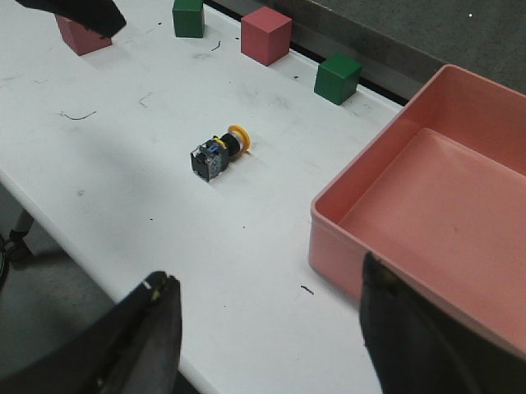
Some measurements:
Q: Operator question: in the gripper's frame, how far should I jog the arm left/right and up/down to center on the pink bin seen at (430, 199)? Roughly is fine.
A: You'd move 204 mm to the right and 119 mm down.
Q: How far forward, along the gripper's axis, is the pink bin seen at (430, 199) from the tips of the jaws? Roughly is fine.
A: Estimated 371 mm.
